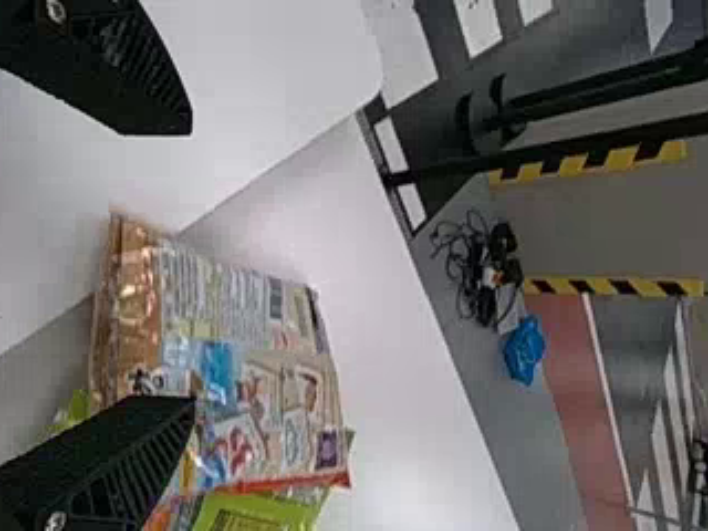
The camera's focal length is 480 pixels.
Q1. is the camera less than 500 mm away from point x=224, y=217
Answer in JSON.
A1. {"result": true}

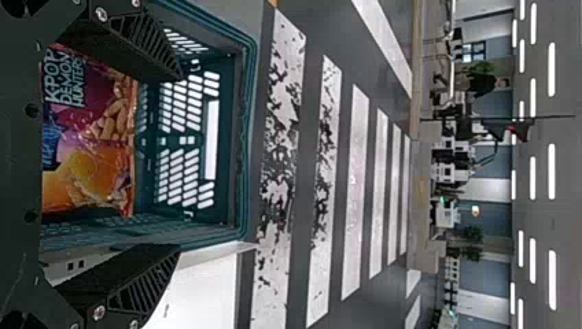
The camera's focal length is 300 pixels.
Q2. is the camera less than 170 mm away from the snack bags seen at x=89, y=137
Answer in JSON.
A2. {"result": false}

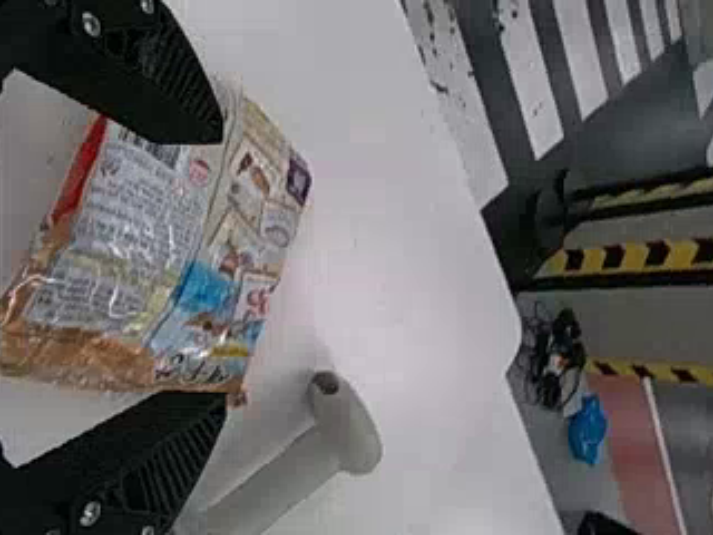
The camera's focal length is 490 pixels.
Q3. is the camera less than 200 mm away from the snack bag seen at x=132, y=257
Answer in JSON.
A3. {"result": false}

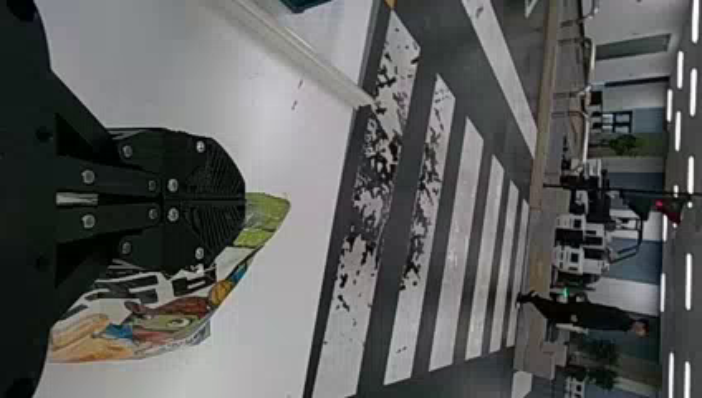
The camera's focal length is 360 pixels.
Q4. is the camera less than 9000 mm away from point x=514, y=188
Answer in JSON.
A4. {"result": true}

